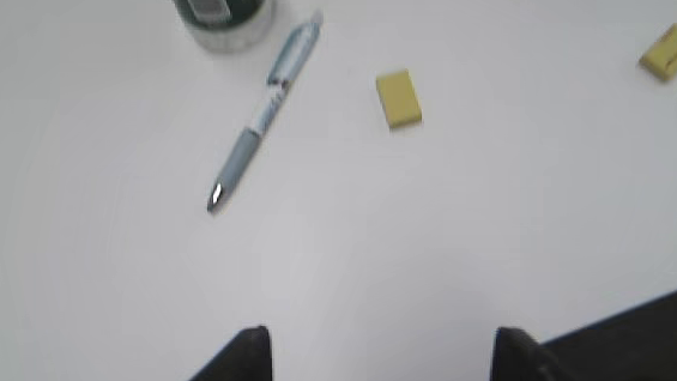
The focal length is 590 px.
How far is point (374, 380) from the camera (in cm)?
32.4
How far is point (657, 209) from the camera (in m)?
0.348
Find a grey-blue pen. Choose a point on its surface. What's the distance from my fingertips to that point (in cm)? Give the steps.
Where the fingertips would meet: pixel (377, 368), depth ≈ 12.0 cm
Grey-blue pen: pixel (301, 42), depth ≈ 38.4 cm
Forward = object depth - fingertip depth = 38.4 - 12.0 = 26.4 cm
Right of the fingertips ≈ -4.4 cm
Down from the fingertips ≈ -14.3 cm
Total distance = sqrt(forward^2 + right^2 + down^2) = sqrt(26.4^2 + (-4.4)^2 + (-14.3)^2) = 30.3 cm
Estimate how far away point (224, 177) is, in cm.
35.4
